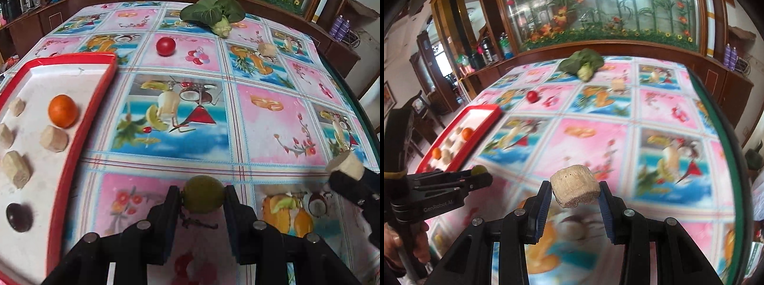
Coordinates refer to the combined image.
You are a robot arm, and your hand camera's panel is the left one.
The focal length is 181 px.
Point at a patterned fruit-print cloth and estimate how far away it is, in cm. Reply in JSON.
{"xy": [276, 106], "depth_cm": 23.7}
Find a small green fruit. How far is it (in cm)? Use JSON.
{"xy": [204, 194], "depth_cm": 10.2}
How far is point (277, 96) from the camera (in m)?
0.249
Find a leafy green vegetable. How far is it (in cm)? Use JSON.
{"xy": [213, 14], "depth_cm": 30.0}
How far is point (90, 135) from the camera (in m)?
0.164
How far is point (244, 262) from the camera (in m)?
0.061
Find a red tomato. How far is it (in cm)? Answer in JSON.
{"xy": [165, 46], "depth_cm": 24.1}
